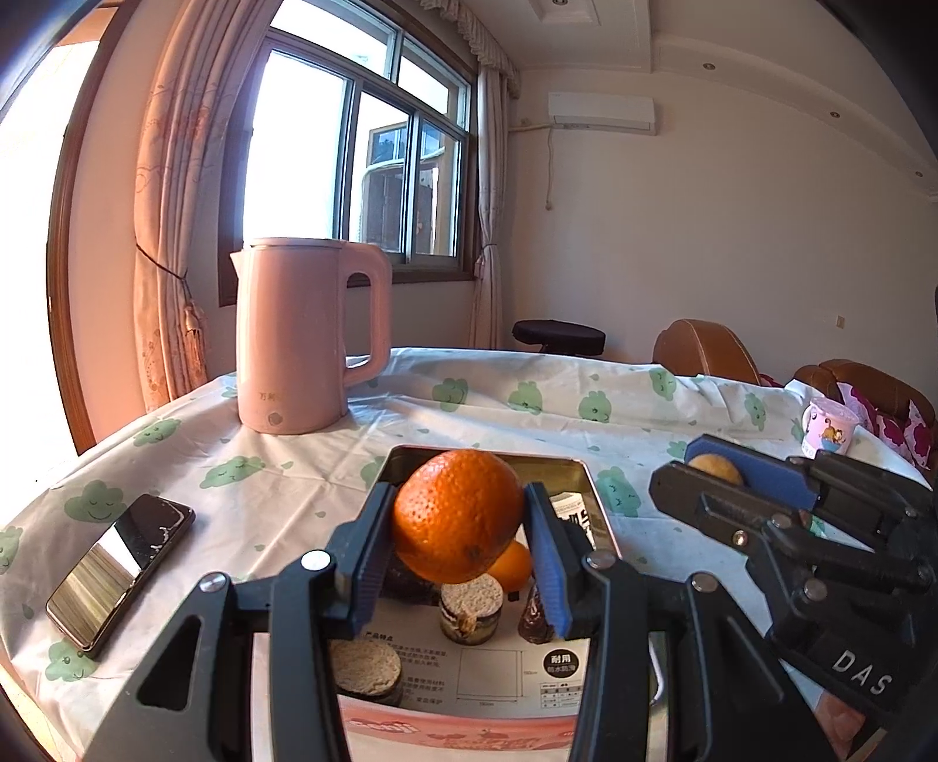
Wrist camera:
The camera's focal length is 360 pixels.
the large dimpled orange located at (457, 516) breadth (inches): 1.4
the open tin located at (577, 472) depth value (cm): 26.1
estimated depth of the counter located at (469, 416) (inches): 16.5
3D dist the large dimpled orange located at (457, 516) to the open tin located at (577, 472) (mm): 192
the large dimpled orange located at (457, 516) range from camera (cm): 9.4
